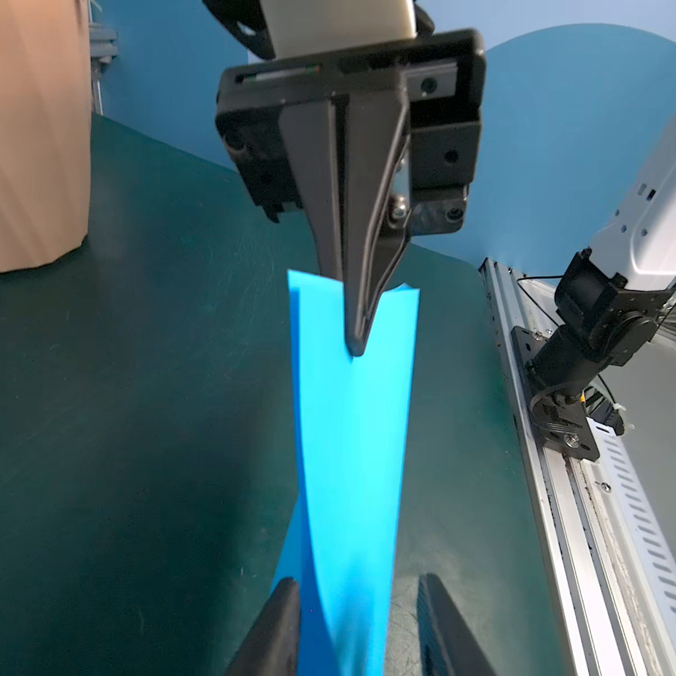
Your fingertips get to the paper near (350, 392) if you move the hand 3mm left, 27mm up and 36mm forward.
